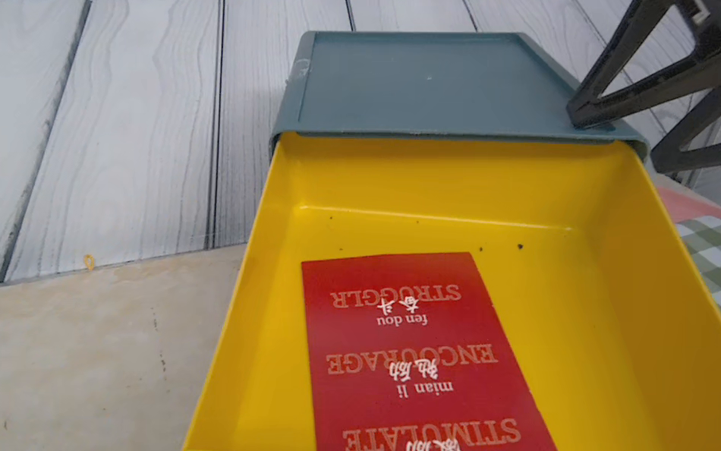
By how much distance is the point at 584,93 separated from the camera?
0.279 metres

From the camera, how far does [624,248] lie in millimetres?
275

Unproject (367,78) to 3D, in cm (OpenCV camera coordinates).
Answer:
(0.2, -8.5, 32.5)

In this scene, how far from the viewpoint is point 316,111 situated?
0.285 meters

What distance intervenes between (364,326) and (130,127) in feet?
1.196

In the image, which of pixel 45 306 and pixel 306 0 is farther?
pixel 306 0

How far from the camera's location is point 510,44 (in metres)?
0.395

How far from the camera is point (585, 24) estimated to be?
0.656 metres

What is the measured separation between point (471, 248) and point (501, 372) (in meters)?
0.074

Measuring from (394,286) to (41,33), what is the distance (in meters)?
0.403

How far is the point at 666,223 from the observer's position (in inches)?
9.81

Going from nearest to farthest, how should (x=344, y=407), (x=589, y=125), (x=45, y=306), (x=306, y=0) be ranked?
(x=344, y=407) → (x=589, y=125) → (x=45, y=306) → (x=306, y=0)

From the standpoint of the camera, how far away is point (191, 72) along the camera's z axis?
504 mm

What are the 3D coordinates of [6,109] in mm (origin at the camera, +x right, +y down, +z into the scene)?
(-329, -100, 433)

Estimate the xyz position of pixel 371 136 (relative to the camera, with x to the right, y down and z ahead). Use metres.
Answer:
(0.004, -0.042, 0.267)

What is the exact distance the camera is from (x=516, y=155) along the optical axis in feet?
0.937

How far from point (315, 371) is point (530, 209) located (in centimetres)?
15.3

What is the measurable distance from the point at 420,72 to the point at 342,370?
0.187m

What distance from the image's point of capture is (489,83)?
12.79 inches

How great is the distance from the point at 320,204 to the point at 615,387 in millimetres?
171

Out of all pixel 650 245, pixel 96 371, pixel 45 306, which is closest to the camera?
pixel 650 245

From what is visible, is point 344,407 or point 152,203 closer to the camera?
point 344,407
